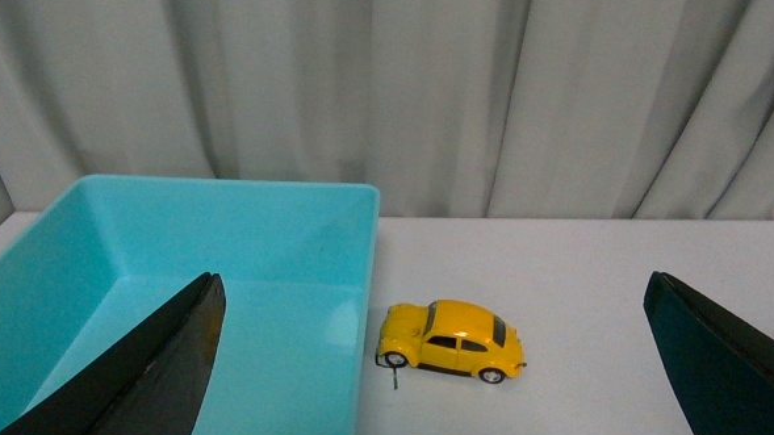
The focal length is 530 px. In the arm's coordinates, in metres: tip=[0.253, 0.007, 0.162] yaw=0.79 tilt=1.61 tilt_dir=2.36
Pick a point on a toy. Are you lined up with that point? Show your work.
Toy: pixel (454, 341)
Going straight down, the gripper lands: below the image
Gap right in the image: about 0.048 m
Gap up in the image: about 0.190 m
Image right, in the arm's axes = (cos(yaw), sin(yaw)) = (cos(0.79), sin(0.79)) = (0.704, 0.710)
Image up, in the arm's axes = (-sin(yaw), cos(yaw)) = (-0.710, 0.704)
Move = gap right * image right + gap up * image up = 0.048 * (0.704, 0.710) + 0.190 * (-0.710, 0.704) = (-0.101, 0.168) m
Target = tip + move = (0.253, 0.007) + (-0.101, 0.168) = (0.152, 0.175) m
Length of the move = sqrt((-0.101)^2 + 0.168^2) = 0.196 m
Lined up (within 0.02 m)? 0.196 >= 0.02, so no
